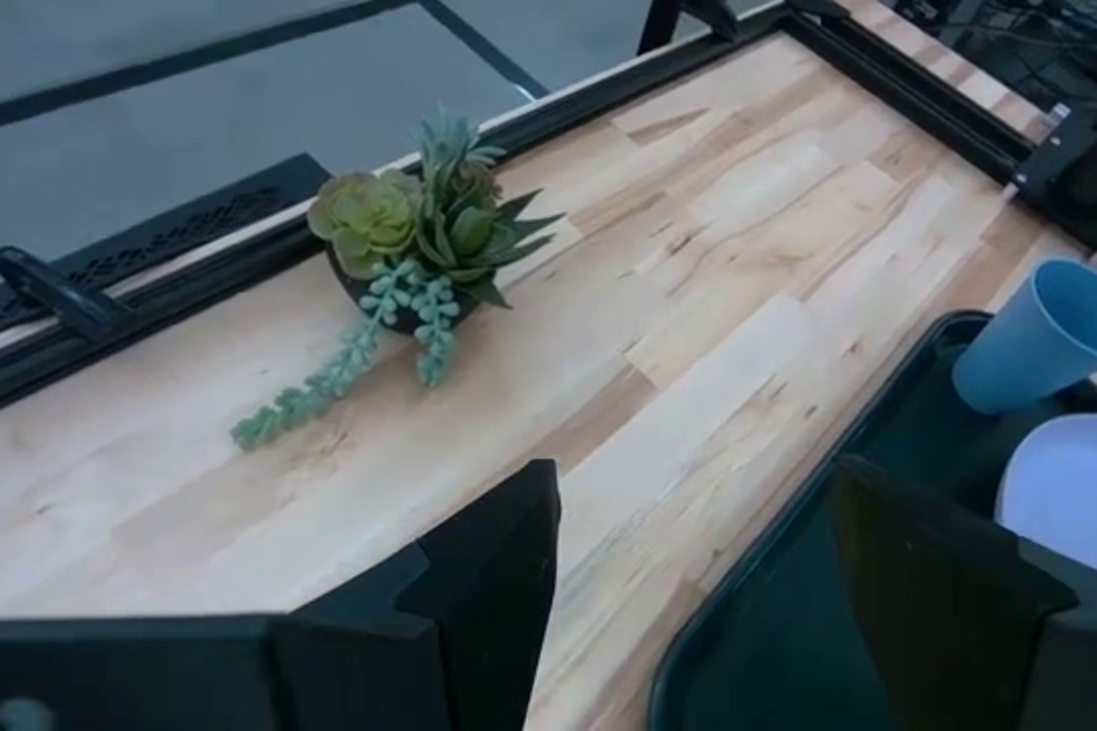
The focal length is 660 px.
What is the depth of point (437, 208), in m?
0.36
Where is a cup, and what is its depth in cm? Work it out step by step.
Pixel: (1043, 344)
Endpoints: (1018, 290), (1064, 387)
Apparent size = sqrt((1064 - 1018)^2 + (387 - 290)^2) = 107 px
Real size: about 7.5 cm
Distance = focal length * real size / apparent size = 660 * 7.5 / 107 = 46.3 cm
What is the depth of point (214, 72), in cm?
168.0
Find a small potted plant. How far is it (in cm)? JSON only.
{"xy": [425, 234], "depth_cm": 36.3}
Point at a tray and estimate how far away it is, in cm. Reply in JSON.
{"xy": [768, 669], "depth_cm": 36.6}
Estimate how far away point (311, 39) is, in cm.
183.9
